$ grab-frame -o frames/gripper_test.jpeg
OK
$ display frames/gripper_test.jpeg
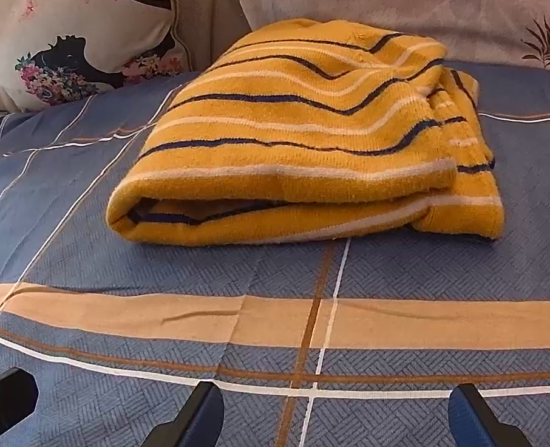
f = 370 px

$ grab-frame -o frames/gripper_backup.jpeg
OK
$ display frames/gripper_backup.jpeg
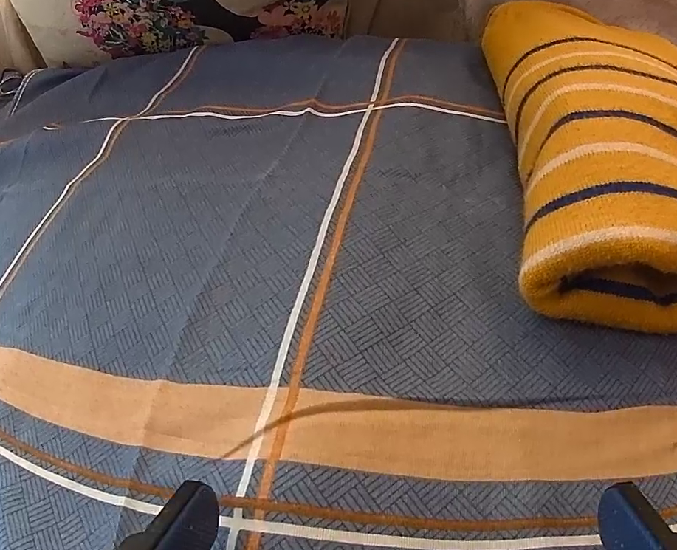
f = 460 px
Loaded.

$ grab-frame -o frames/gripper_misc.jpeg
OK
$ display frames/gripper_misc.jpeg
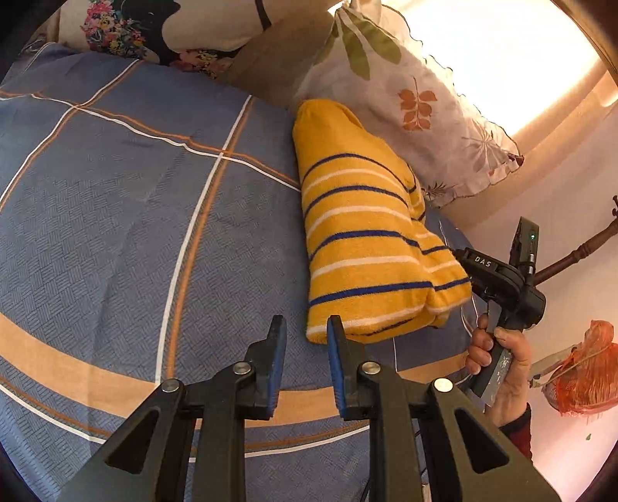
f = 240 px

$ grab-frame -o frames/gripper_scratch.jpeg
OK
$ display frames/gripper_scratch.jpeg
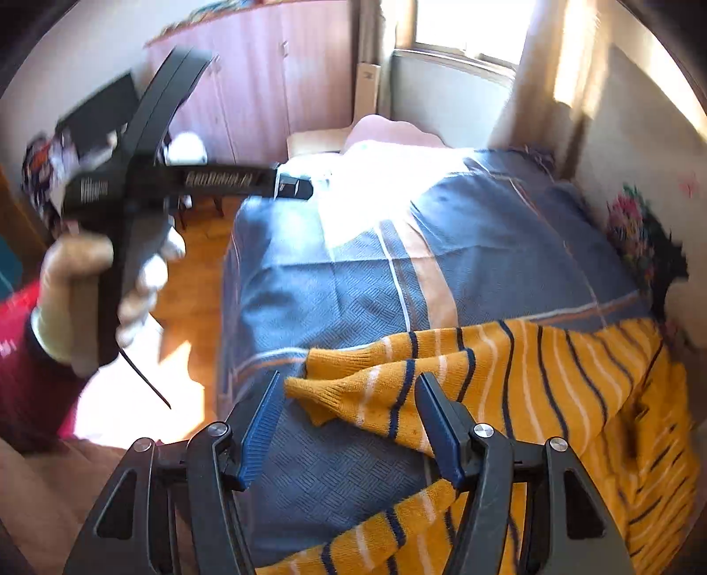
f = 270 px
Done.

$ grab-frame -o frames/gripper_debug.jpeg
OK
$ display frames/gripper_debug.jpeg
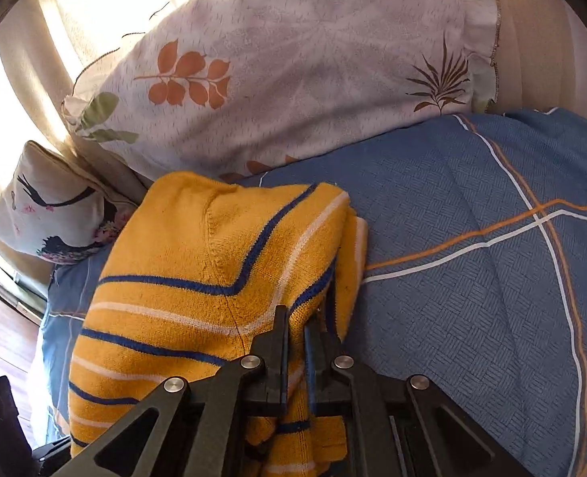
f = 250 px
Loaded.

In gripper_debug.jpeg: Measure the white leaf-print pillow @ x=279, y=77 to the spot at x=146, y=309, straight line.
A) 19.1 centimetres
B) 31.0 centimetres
A)
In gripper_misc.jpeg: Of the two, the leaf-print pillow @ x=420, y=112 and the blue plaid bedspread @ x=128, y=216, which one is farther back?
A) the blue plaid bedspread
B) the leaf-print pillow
B)
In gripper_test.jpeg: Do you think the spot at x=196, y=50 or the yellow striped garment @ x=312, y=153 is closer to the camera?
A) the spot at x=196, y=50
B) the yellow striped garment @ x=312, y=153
B)
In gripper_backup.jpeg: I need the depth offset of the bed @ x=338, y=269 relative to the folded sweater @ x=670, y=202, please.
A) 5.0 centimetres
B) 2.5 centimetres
A)
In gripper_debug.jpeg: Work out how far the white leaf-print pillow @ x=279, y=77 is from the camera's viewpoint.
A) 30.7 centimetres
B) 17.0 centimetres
B)
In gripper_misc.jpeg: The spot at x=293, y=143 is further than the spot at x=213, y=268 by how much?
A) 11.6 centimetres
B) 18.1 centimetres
A)
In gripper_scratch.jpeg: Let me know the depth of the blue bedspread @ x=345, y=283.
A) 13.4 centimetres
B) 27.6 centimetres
B)
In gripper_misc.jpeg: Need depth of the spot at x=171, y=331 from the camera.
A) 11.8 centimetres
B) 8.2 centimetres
A)
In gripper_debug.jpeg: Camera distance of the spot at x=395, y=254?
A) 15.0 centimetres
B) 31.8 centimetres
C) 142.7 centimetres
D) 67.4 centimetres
A)
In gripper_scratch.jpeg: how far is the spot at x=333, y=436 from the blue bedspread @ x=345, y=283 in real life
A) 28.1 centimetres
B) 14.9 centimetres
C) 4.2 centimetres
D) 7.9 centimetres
B)
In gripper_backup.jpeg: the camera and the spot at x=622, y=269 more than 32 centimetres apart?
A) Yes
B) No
B)
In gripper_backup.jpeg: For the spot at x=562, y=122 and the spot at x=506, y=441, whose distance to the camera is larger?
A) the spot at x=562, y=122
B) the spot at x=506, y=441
A)
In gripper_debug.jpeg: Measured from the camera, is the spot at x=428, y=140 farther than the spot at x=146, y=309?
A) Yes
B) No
A)
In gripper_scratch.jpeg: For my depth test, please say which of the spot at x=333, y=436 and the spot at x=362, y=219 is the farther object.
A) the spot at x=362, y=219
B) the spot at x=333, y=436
A)
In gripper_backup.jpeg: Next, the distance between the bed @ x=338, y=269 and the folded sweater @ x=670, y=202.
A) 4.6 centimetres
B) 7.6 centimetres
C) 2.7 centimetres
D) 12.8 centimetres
D)
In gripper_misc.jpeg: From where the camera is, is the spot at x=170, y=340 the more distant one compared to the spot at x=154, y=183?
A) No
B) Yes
A)
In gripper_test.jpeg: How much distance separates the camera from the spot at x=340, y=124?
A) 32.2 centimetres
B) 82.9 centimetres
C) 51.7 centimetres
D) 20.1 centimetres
D)
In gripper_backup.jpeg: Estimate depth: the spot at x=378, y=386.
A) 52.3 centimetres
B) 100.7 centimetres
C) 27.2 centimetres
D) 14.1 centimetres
D)
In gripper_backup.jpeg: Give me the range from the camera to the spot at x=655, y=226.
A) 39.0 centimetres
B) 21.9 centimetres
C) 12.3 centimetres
C)
